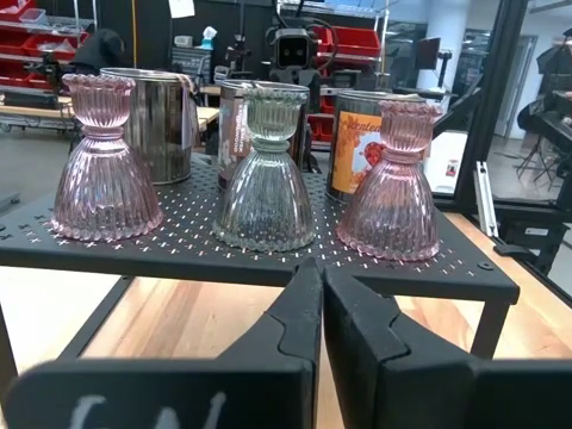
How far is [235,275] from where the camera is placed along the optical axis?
0.211 metres

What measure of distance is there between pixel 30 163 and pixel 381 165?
4033 millimetres

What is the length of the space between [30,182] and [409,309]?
339.6 centimetres

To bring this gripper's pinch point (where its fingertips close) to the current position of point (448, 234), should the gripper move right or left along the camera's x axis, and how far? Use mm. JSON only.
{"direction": "right", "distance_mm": 107}

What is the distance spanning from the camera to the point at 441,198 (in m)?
0.760

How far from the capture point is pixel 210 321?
381 mm

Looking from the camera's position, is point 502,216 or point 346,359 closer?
point 346,359

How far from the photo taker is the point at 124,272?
0.690 feet

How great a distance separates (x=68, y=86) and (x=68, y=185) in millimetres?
55

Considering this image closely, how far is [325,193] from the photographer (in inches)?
13.55

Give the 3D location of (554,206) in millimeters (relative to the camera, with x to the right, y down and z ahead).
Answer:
(557, -16, 789)

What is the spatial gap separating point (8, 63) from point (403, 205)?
447.9 centimetres

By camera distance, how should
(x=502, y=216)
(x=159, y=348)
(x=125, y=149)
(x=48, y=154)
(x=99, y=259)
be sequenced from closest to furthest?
1. (x=99, y=259)
2. (x=125, y=149)
3. (x=159, y=348)
4. (x=502, y=216)
5. (x=48, y=154)

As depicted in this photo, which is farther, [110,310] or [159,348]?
[110,310]

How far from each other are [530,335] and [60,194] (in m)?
0.445

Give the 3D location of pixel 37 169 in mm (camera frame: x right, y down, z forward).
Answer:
(-2146, -385, 3321)

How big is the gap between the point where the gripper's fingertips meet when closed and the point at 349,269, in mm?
111

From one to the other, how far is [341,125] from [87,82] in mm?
188

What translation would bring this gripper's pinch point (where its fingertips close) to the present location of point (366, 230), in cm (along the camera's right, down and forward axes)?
(3.9, -1.0, 13.0)

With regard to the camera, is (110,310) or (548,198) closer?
(110,310)

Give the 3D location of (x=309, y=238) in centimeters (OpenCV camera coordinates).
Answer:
(1.4, 1.5, 23.9)

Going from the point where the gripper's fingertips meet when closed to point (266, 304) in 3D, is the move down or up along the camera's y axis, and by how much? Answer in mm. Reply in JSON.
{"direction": "down", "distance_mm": 77}

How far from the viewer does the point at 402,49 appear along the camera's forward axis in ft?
11.785

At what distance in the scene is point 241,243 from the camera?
0.230m

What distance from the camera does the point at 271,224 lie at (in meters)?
0.228

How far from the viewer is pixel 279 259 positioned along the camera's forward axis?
8.69 inches

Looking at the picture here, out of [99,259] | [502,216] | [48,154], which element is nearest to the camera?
[99,259]
